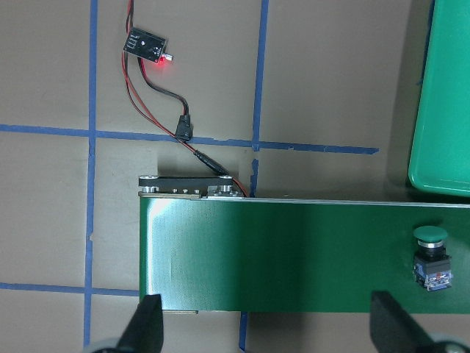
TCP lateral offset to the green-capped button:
right: 23.1 cm
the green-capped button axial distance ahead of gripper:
27.8 cm
